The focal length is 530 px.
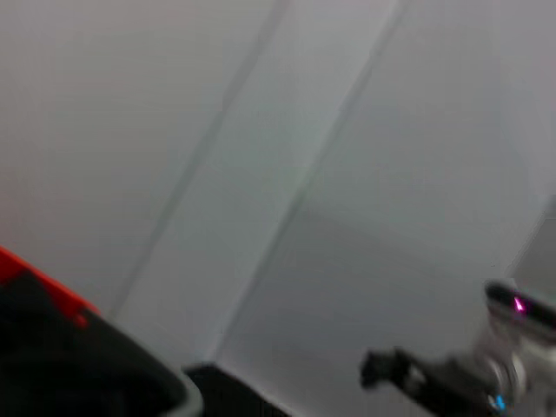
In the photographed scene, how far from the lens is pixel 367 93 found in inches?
38.09

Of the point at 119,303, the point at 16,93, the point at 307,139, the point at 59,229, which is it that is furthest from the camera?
the point at 307,139

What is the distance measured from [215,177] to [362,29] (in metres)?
0.35

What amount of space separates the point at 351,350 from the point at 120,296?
1.596ft

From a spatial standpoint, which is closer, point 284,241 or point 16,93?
point 16,93

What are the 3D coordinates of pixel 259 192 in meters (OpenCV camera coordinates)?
(-0.020, -0.030, 0.833)

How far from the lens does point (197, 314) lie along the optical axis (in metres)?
0.85

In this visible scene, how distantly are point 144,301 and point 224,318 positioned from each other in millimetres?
304

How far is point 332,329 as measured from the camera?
97.4 cm

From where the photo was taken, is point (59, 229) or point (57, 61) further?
point (59, 229)

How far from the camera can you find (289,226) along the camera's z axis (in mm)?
1011

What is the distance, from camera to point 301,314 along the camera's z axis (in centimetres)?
99.4

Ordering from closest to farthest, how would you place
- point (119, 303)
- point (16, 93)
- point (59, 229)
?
point (16, 93) → point (59, 229) → point (119, 303)

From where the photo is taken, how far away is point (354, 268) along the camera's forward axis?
973 mm

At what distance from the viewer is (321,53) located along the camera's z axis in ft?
2.48

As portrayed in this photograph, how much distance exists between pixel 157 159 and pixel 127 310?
21.4cm

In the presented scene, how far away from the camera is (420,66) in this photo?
94.2cm

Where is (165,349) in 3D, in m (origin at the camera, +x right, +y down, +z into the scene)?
(-0.162, 0.211, 0.808)

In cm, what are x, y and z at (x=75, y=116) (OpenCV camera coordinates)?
(-16.1, -7.7, 43.5)

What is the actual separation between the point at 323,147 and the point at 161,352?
45.0 centimetres

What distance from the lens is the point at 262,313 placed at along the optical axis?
101.4cm

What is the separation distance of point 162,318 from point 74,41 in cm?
44.6
